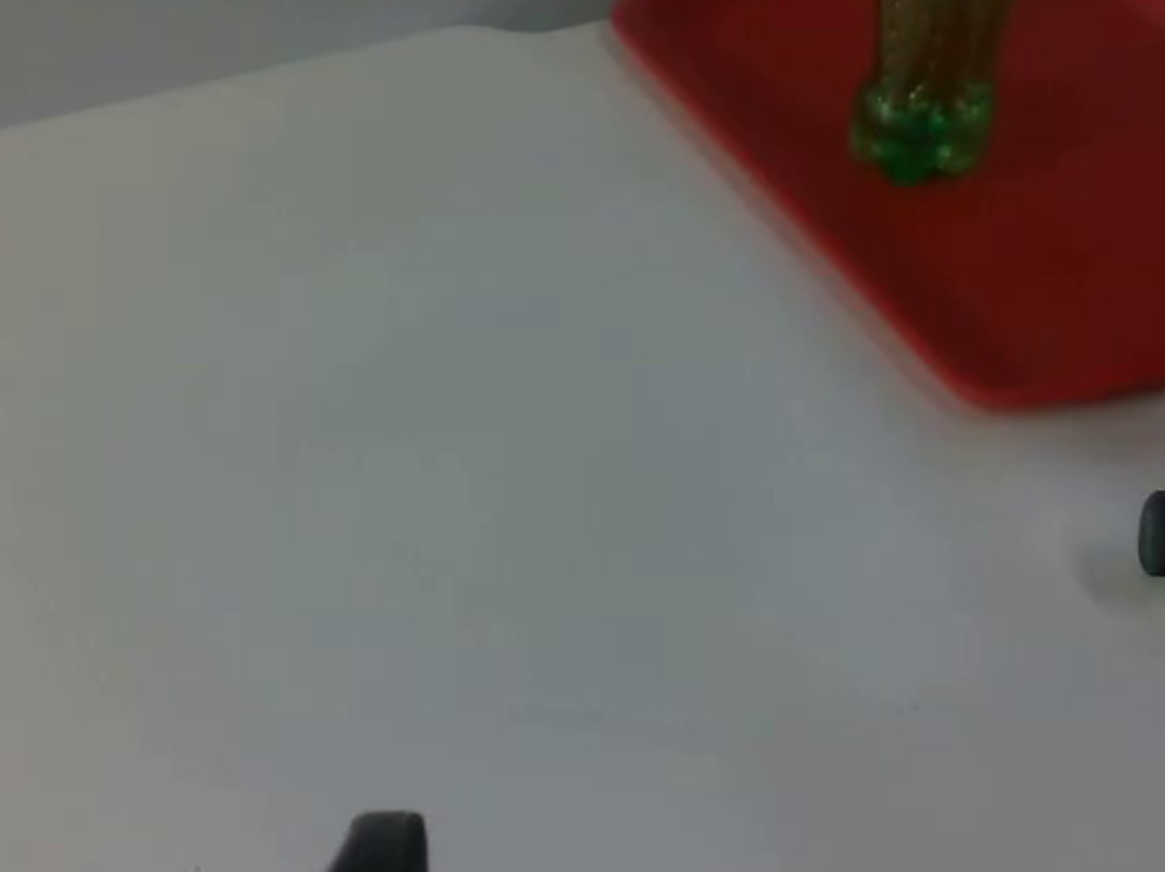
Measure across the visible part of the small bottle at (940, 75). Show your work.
Actual span ≈ 5.0 cm
Endpoints: (875, 65), (992, 84)
Span in the image = √((992 - 875)² + (84 - 65)²) = 119 px
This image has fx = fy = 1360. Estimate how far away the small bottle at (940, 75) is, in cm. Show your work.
Depth = focal length · actual span / span in the image = 1360 · 5.0 / 119 = 57.1 cm
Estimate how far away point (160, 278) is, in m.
0.633
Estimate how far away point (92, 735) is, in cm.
47.3
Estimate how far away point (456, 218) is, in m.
0.644
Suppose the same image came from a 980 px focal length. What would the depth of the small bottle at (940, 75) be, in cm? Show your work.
Depth = focal length · actual span / span in the image = 980 · 5.0 / 119 = 41.2 cm
